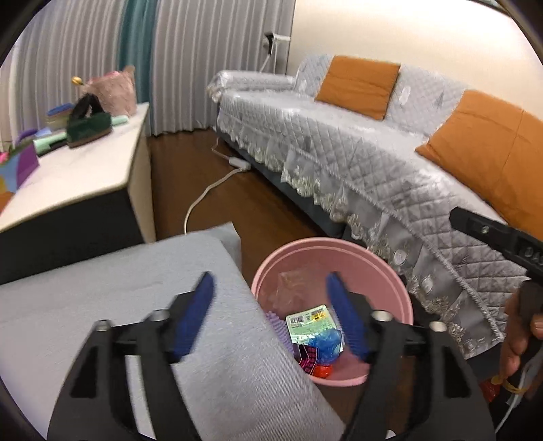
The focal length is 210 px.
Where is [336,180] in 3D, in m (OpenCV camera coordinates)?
(0.194, -0.121, 0.599)

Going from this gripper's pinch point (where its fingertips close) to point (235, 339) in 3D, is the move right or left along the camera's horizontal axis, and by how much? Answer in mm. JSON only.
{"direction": "left", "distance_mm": 36}

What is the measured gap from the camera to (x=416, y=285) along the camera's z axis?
0.410 m

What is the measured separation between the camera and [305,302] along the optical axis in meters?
0.441

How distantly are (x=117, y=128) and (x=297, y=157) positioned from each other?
0.617 m

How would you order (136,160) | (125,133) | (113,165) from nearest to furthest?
(113,165)
(136,160)
(125,133)

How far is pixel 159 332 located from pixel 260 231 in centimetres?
72.3

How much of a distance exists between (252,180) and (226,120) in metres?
0.543

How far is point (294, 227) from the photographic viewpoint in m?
0.823

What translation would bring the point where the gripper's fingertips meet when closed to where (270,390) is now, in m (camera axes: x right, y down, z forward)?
(-0.001, 0.116, 0.010)

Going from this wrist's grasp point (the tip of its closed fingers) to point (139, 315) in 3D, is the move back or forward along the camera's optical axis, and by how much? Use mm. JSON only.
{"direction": "forward", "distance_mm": 46}

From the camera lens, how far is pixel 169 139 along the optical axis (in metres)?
1.619

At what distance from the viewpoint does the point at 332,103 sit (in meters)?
1.105

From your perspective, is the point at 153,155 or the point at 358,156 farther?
the point at 153,155

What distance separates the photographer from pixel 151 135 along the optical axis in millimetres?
1689

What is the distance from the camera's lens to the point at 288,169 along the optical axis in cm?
77.6

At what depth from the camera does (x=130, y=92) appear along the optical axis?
1.685 feet

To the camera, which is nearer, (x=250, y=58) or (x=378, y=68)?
(x=378, y=68)

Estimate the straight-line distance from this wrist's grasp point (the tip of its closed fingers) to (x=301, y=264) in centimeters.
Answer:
25.0

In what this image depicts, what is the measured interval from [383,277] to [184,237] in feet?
1.095

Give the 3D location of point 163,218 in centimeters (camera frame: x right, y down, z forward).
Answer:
(-43.9, -0.9, 77.0)

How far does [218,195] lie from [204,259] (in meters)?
0.730

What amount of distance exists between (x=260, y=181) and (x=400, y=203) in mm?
773

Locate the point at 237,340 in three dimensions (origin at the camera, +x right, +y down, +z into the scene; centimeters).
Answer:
(-3.4, 11.6, 17.9)

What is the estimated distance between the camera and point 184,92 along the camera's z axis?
62.30 inches

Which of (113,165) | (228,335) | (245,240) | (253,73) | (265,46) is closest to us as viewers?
(228,335)

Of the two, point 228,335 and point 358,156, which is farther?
point 358,156
